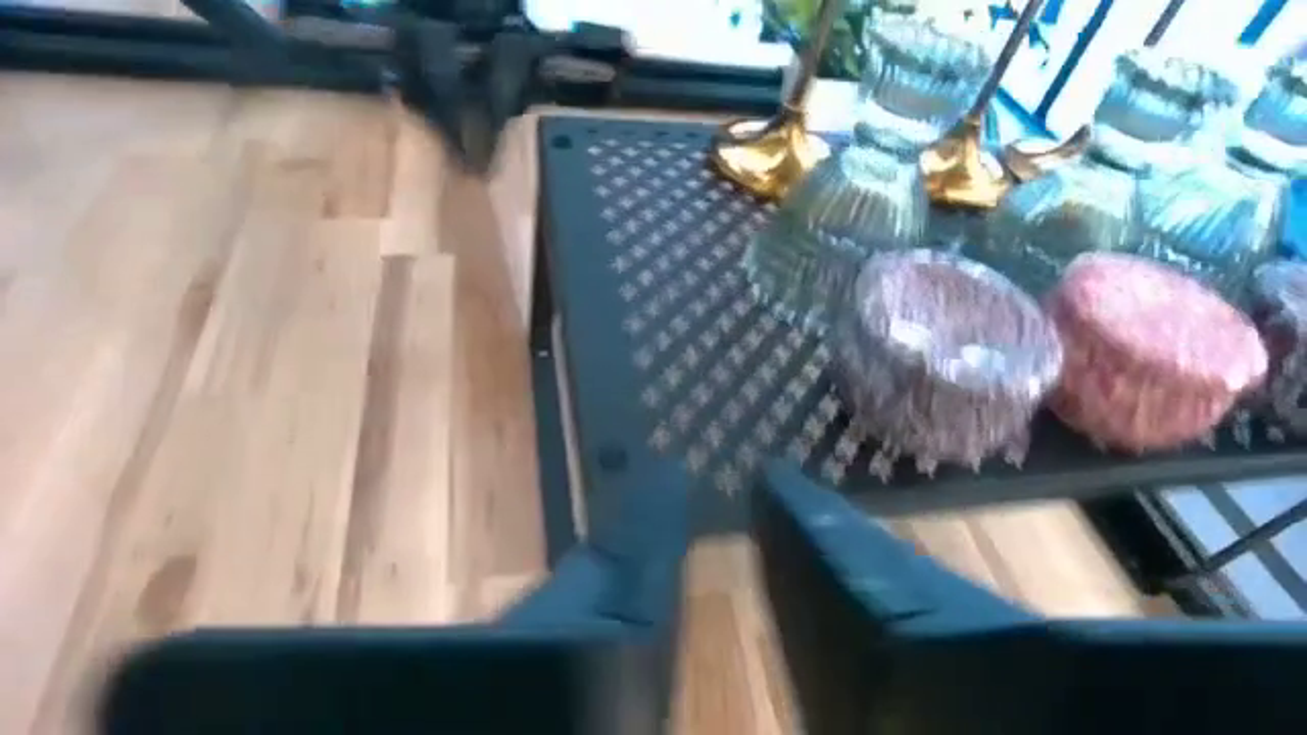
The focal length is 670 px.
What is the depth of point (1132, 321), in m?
0.199
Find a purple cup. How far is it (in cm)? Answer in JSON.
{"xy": [956, 358], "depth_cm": 18.1}
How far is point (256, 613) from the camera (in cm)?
26.9
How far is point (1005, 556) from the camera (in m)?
0.347
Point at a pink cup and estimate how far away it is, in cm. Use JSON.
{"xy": [1154, 350], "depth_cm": 19.1}
